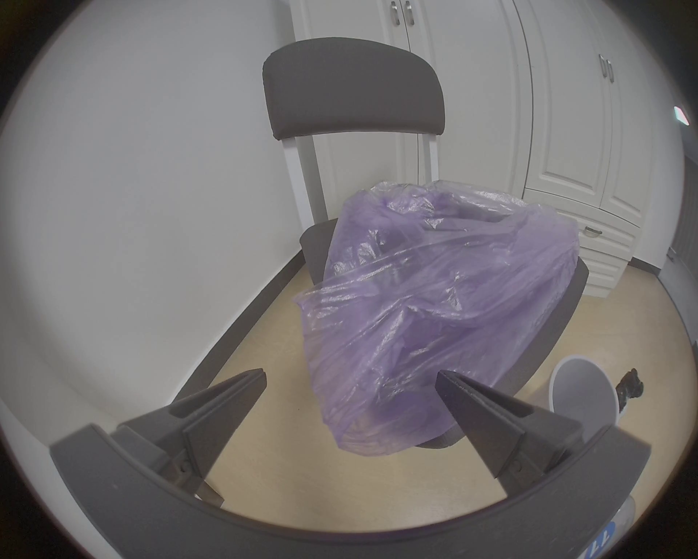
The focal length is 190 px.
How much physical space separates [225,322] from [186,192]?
1.523 ft

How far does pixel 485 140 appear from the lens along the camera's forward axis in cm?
43.9

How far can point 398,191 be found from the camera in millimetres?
261

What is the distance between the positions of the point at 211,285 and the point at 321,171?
606mm

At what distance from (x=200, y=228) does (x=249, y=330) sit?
444mm

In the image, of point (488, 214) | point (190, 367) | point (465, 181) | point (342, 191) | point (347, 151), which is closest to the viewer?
point (488, 214)

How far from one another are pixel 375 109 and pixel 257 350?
79.6 centimetres

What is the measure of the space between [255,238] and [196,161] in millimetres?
369

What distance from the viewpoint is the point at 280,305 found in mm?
830

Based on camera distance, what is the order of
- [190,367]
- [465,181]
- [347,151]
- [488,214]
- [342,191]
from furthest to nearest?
[342,191] → [347,151] → [465,181] → [190,367] → [488,214]

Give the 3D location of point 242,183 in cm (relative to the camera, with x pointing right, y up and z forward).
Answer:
(-39.8, 36.2, 60.3)

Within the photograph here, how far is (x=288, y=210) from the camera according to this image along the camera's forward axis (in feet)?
2.88

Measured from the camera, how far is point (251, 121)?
21.82 inches

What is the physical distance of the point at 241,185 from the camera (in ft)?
1.98

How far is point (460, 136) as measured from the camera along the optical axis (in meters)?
0.47

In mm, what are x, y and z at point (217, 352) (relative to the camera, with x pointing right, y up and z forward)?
(-476, -261, 576)

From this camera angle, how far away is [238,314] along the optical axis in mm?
670

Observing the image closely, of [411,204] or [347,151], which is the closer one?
[411,204]

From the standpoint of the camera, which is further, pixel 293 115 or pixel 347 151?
pixel 347 151

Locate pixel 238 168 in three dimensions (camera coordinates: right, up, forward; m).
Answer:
(-0.405, 0.411, 0.570)

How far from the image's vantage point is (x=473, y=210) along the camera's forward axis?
0.23 meters

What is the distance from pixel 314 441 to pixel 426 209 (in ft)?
1.91

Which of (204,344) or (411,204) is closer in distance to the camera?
(411,204)
